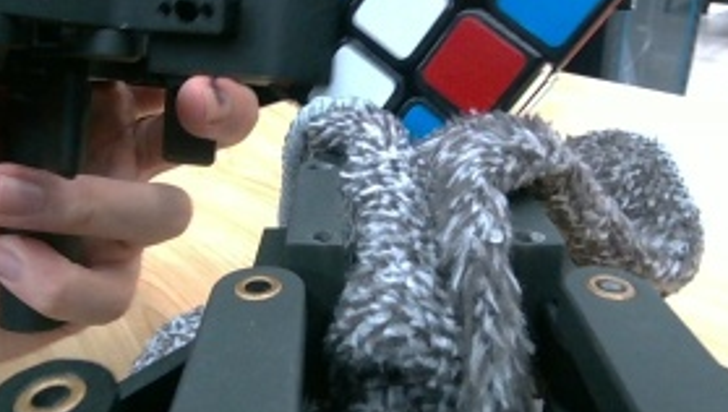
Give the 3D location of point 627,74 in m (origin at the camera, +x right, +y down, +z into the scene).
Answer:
(0.787, -0.396, 1.681)

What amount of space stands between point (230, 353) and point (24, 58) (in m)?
0.115

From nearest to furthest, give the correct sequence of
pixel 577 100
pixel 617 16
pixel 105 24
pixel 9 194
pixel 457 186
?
pixel 457 186 → pixel 105 24 → pixel 9 194 → pixel 577 100 → pixel 617 16

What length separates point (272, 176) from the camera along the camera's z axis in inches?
16.61

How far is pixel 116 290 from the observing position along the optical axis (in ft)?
0.587

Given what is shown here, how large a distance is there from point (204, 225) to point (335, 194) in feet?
0.978

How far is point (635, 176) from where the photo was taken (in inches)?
3.85

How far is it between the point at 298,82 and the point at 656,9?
1.897m

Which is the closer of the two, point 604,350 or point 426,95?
point 604,350

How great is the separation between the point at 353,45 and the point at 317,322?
7.4 cm

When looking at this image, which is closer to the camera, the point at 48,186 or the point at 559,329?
the point at 559,329

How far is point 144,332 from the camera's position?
283 mm

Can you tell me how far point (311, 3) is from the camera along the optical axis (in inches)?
4.21

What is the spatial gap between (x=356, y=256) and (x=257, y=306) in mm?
16

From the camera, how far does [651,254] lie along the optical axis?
9.9 centimetres

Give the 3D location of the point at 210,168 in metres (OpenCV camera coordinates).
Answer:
(-0.121, -0.030, 0.443)

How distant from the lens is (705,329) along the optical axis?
260mm

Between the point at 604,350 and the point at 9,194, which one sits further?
the point at 9,194

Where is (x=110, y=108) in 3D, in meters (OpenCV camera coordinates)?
(-0.082, -0.032, 0.180)

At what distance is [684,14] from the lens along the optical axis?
1731mm

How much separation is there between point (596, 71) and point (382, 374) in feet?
5.089

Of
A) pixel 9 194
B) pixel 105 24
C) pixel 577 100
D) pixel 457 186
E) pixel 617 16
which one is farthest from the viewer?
pixel 617 16

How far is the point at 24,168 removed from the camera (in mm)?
150
